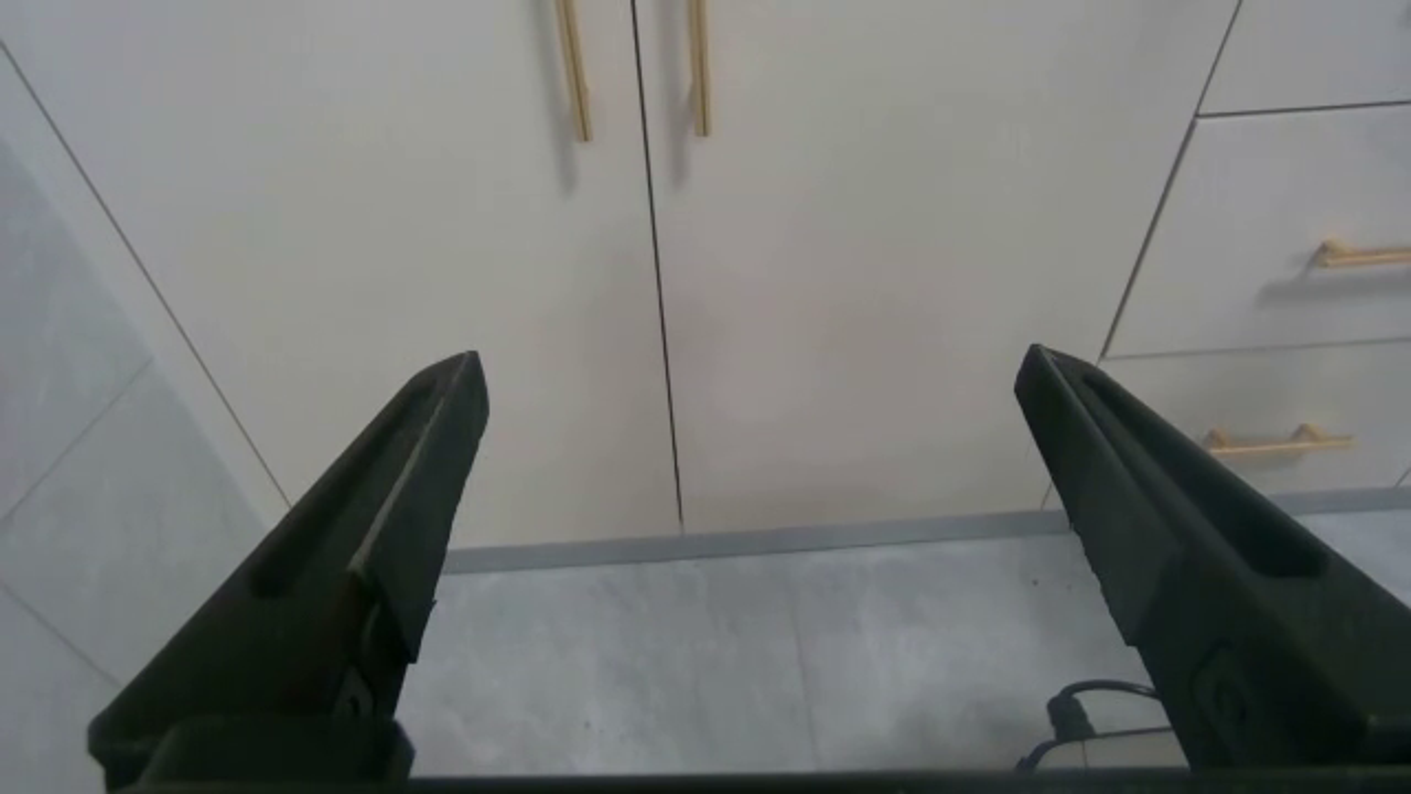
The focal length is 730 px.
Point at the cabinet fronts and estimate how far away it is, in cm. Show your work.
Location: (882, 265)
Edges: (662, 264), (1132, 264)
Span in pixels = 1132 − 662 = 470 px
Real span ≈ 40.6 cm
Distance from the camera = focal length × real span ÷ span in pixels = 730 × 40.6 ÷ 470 = 63.1 cm
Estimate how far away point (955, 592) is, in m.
0.869
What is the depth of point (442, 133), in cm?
51.7
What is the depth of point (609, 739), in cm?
75.5
